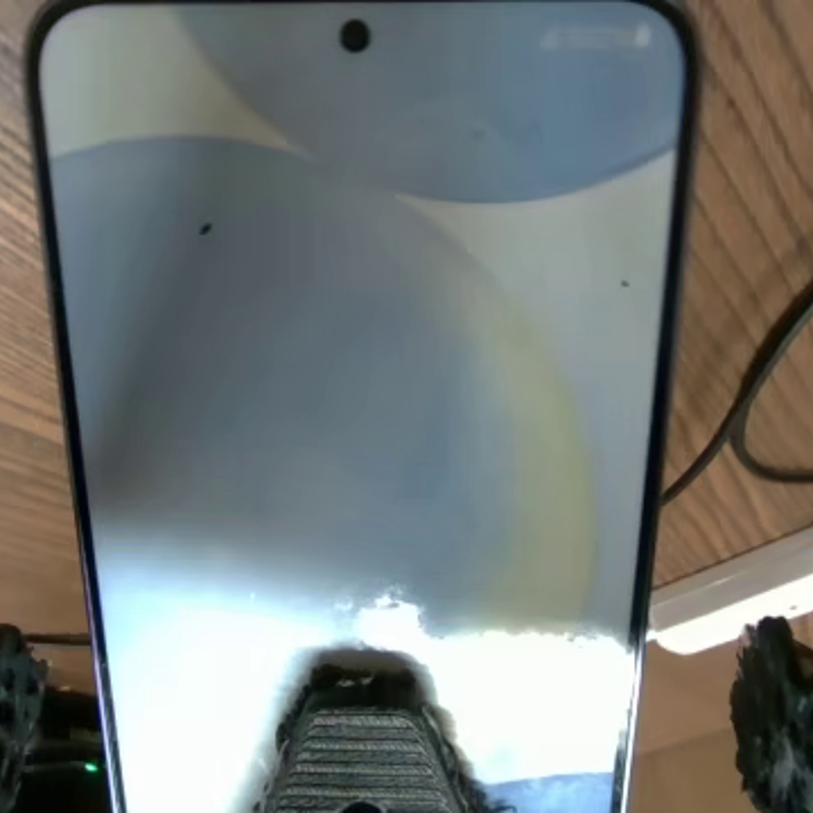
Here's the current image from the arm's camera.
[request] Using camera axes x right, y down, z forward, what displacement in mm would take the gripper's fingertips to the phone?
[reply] -3, -57, -19
